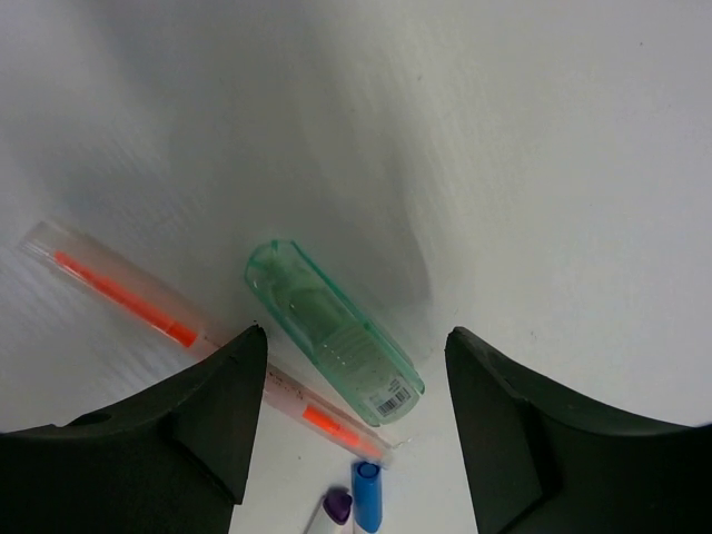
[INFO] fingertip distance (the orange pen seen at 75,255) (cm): 9
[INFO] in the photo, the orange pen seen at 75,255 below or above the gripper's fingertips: above
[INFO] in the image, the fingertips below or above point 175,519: above
